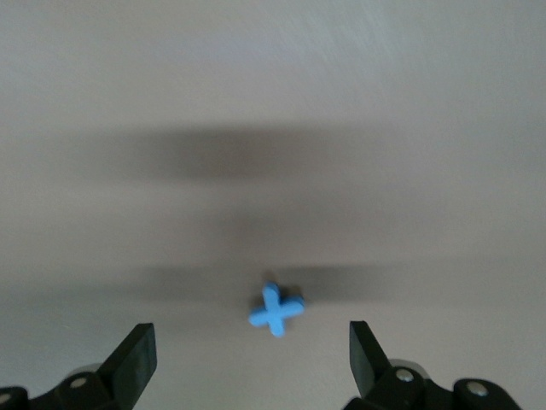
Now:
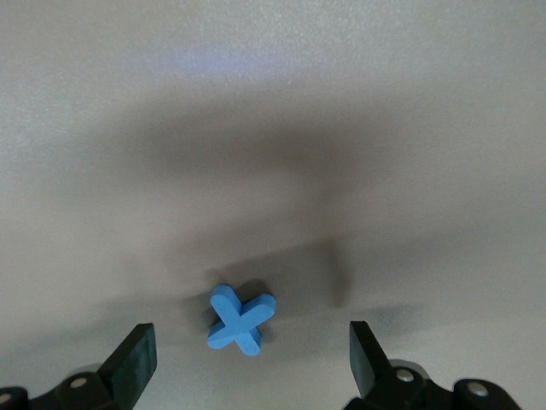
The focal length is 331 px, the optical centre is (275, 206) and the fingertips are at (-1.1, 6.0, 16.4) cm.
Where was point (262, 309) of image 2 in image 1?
[295, 305]
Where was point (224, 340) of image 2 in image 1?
[261, 320]
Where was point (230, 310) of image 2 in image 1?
[273, 300]
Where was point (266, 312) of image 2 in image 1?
[298, 308]
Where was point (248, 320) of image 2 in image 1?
[283, 311]
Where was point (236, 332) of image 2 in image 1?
[272, 316]
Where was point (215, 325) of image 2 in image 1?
[258, 306]
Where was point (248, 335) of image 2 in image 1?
[279, 321]
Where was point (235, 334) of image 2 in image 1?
[271, 317]
